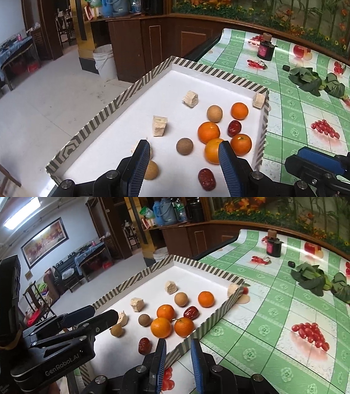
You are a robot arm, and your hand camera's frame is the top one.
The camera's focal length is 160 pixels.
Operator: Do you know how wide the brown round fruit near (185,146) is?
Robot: The brown round fruit near (185,146) is roughly 0.023 m across.
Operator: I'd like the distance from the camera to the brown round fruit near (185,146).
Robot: The range from the camera to the brown round fruit near (185,146) is 0.203 m.
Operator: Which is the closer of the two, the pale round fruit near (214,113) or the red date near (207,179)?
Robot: Of the pale round fruit near (214,113) and the red date near (207,179), the lower depth value goes to the red date.
